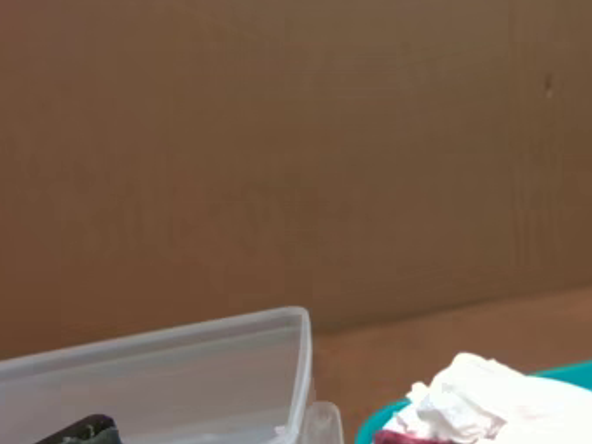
Question: I need to know: is point (399,381) nearer the camera than point (18,189) is? Reply YES or NO.
Answer: YES.

Question: Where along the depth axis is point (240,93), counting from the camera? [millimetres]
Answer: Estimated at 594 mm.

Question: What is the depth value of point (147,13)? [millimetres]
Answer: About 583 mm from the camera.

Question: What is the Euclidean distance between point (18,189) and point (493,189)? [millimetres]
Answer: approx 501 mm

Question: Please determine how far apart point (240,93) and point (28,172) are. [millimetres]
Answer: Close to 237 mm.

